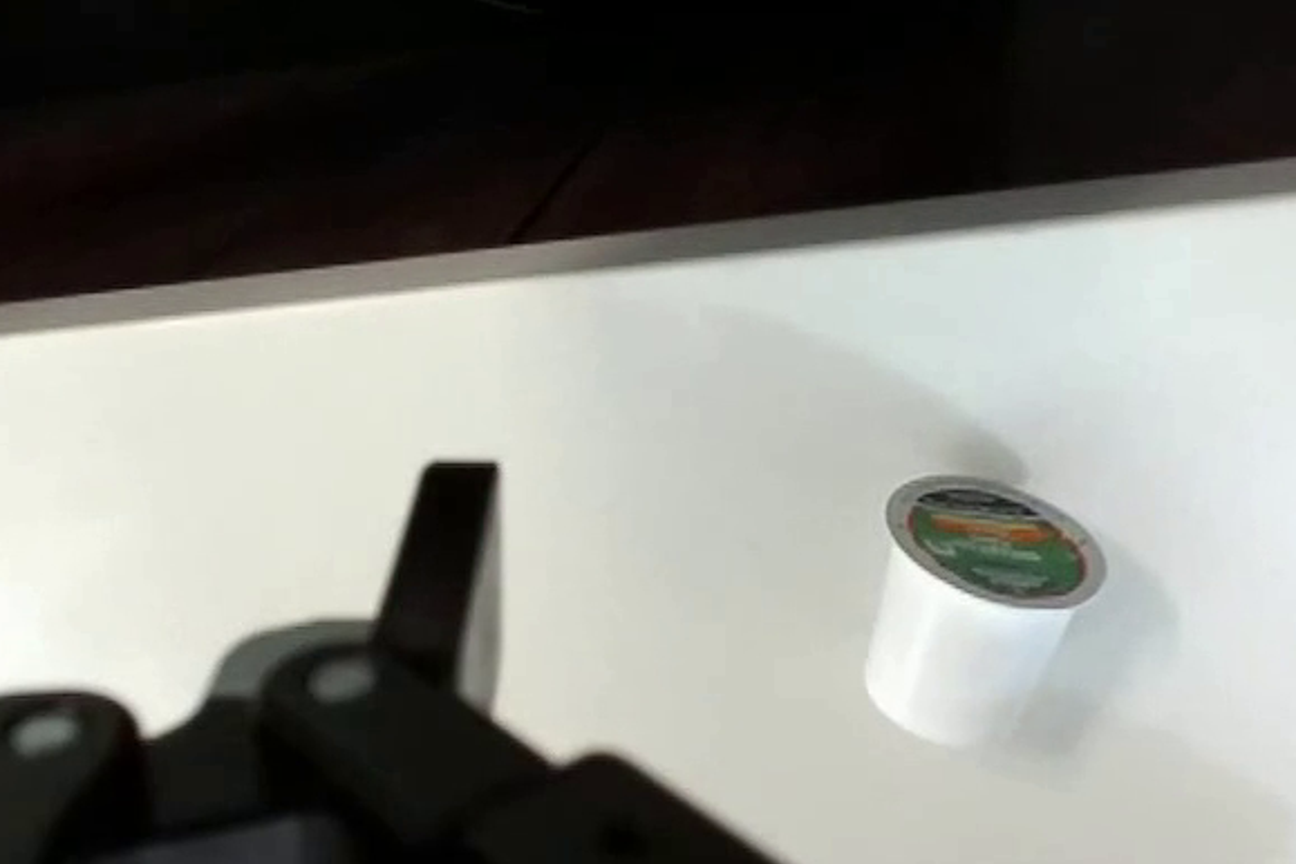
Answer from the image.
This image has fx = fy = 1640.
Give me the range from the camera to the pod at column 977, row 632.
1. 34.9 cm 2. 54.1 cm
1
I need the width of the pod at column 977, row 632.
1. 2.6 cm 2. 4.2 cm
2
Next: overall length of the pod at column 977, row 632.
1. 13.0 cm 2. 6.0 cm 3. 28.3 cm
2
